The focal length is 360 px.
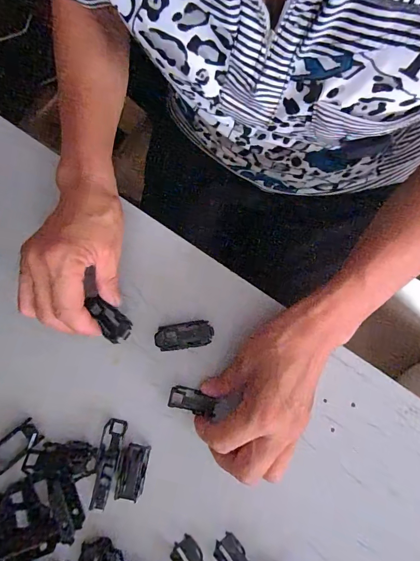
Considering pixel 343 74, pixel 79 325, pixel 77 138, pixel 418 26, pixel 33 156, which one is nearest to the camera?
pixel 418 26

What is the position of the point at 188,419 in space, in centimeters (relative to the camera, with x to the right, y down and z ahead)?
(-1.9, 11.8, 33.1)

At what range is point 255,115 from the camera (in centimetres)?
26.5

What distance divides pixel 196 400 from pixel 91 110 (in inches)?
10.62

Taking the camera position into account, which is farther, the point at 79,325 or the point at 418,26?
the point at 79,325

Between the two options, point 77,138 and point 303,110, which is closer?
point 303,110

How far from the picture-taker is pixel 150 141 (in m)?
0.471

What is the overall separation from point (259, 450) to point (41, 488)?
18.8 cm

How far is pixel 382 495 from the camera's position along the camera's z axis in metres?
0.319

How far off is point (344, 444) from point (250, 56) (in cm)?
31.1

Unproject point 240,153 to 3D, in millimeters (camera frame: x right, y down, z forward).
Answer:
(34, -147, 399)

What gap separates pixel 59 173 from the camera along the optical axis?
0.315 m

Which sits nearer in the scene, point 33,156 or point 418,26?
point 418,26

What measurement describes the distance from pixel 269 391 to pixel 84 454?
0.565ft

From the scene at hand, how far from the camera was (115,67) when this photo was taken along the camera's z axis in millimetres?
341

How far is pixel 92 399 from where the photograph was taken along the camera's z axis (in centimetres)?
33.6

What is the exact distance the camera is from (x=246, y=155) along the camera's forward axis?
0.396 metres

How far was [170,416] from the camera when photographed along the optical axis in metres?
0.331

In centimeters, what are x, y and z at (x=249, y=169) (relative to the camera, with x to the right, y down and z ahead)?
(4.6, -13.2, 41.0)

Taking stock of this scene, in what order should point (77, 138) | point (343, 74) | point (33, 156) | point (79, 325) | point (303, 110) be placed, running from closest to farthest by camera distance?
point (343, 74), point (303, 110), point (79, 325), point (77, 138), point (33, 156)

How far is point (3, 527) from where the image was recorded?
0.319 m

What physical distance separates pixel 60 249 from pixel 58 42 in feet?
0.697

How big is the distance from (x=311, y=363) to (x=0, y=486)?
0.277m
